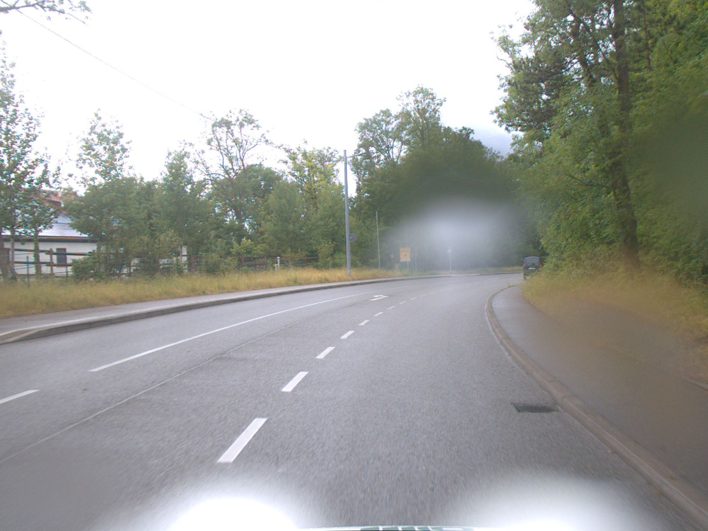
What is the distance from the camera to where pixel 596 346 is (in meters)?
11.1

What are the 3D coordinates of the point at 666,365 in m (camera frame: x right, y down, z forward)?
(3.82, 1.16, 8.61)

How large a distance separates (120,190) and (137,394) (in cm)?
2930

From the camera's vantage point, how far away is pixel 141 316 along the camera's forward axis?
18.6 meters

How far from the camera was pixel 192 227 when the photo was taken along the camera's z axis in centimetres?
4259

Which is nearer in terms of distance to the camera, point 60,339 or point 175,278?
point 60,339

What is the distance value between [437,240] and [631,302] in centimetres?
6348

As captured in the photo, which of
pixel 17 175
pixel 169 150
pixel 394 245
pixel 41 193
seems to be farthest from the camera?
pixel 394 245

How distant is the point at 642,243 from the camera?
1545 cm

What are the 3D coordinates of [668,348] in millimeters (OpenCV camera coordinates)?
(3980, 1003, 8899)

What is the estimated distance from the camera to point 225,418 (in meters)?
6.92

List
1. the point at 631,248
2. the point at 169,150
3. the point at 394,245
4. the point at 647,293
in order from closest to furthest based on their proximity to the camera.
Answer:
the point at 647,293 → the point at 631,248 → the point at 169,150 → the point at 394,245

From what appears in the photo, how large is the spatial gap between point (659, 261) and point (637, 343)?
5.78 metres

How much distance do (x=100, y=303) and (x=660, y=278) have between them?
55.7 ft

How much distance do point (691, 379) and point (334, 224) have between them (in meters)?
55.0

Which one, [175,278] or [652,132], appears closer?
[652,132]

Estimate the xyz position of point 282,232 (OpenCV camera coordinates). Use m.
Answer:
(-5.73, -2.58, 58.15)

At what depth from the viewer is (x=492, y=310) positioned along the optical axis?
2029 cm

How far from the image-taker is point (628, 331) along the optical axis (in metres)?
11.2

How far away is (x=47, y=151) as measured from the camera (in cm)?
2920

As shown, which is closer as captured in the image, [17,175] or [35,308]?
[35,308]

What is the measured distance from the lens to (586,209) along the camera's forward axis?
19.3m

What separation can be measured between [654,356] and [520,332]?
17.5 feet
